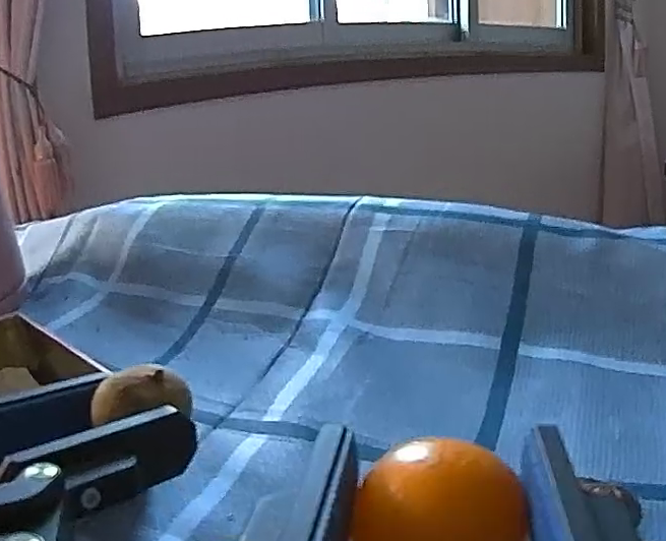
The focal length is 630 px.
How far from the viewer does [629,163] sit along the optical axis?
7.349ft

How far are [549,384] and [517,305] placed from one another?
0.221 ft

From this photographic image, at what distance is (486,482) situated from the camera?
104 mm

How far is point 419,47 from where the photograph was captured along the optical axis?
5.566 feet

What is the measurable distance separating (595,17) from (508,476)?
2446mm

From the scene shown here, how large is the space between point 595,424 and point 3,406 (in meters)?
0.253

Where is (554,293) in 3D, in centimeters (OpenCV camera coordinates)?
(13.5, 1.4, 36.3)

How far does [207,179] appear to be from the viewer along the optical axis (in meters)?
1.384

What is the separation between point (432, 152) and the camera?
70.15 inches

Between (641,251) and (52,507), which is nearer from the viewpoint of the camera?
(52,507)

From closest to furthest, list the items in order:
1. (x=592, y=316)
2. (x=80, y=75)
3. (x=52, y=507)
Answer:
(x=52, y=507) → (x=592, y=316) → (x=80, y=75)

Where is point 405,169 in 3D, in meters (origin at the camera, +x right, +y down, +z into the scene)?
(0.200, -0.286, 1.736)

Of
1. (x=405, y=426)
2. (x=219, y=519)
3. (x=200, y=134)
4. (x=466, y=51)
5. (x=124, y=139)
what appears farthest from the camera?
(x=466, y=51)

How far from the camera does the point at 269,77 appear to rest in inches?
55.44

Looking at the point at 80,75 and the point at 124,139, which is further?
the point at 124,139

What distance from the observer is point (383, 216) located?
441mm

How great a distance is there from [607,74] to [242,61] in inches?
61.44

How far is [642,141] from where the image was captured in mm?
2186

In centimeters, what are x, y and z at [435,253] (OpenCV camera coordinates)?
(6.7, -1.1, 40.5)

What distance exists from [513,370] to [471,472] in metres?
0.232

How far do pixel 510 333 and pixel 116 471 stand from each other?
0.267 m

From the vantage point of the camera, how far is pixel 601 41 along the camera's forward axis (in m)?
2.153

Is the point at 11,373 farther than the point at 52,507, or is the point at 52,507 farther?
the point at 11,373
